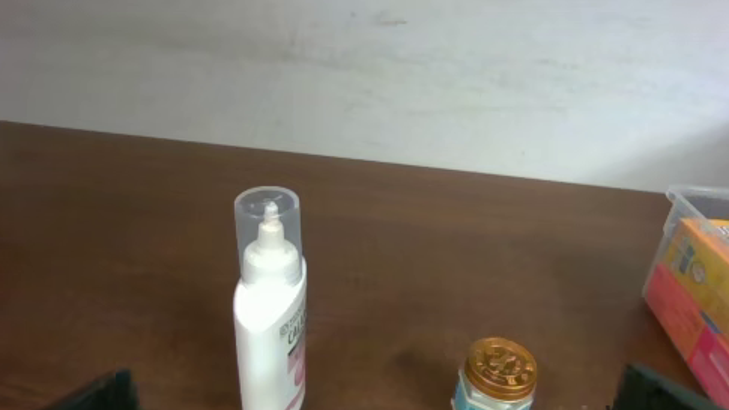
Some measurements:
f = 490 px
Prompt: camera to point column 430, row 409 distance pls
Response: 29.7 cm

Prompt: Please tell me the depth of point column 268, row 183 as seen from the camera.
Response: 56.1 cm

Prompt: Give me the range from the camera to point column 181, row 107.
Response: 64.1 cm

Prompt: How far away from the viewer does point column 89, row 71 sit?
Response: 63.2 cm

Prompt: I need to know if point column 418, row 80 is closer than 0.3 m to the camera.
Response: no

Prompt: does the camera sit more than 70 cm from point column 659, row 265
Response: no

